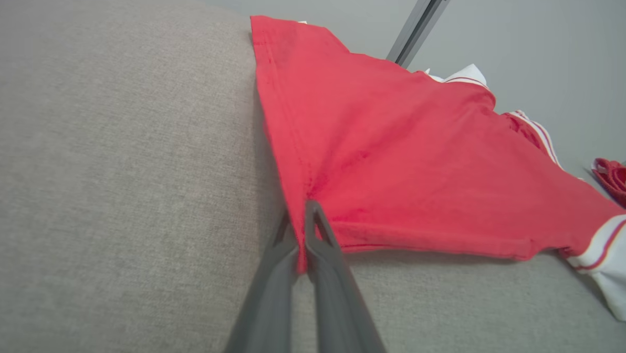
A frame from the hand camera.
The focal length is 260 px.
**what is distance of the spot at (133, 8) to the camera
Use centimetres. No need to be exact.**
about 25cm

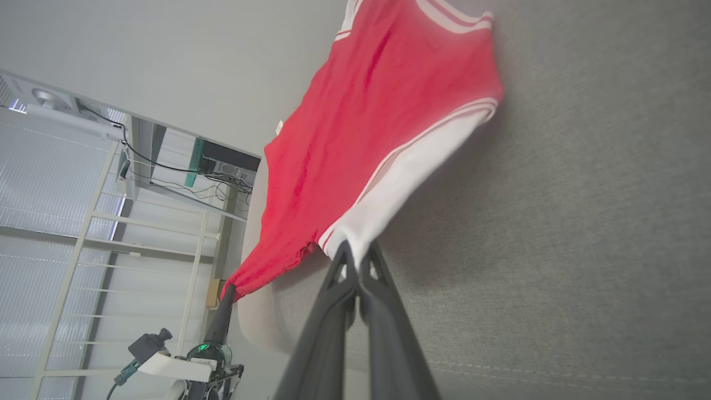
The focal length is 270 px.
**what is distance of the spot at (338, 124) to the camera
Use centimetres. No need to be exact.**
about 31cm

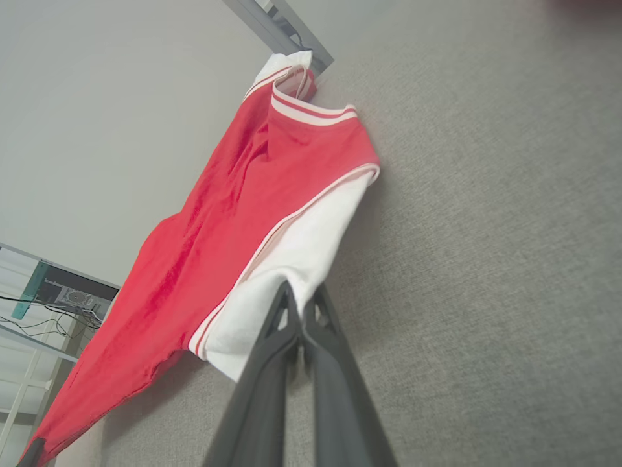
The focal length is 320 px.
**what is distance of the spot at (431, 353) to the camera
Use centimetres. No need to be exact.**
about 13cm

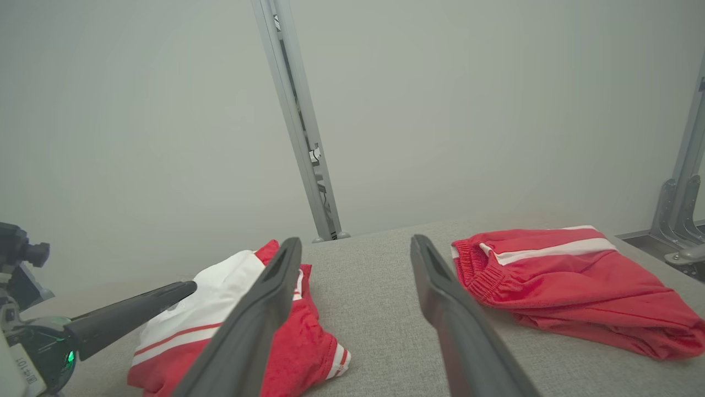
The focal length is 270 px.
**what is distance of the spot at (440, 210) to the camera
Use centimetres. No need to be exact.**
about 74cm

